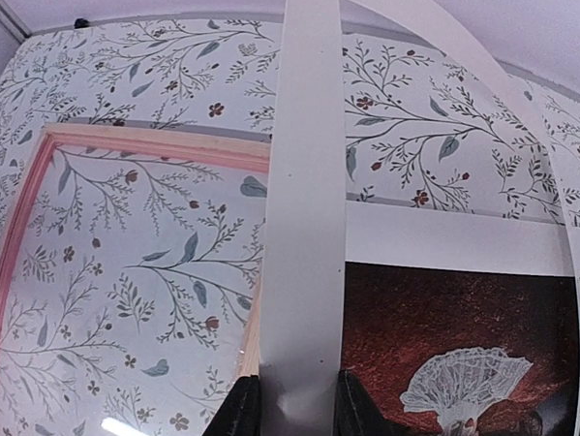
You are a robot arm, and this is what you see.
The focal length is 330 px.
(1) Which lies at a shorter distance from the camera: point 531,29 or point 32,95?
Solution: Point 531,29
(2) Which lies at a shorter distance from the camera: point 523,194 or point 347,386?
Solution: Point 347,386
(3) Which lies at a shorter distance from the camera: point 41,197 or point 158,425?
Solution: Point 158,425
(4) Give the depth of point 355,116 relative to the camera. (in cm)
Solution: Approximately 29.6 centimeters
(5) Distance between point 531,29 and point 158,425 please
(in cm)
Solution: Approximately 54.4 centimeters
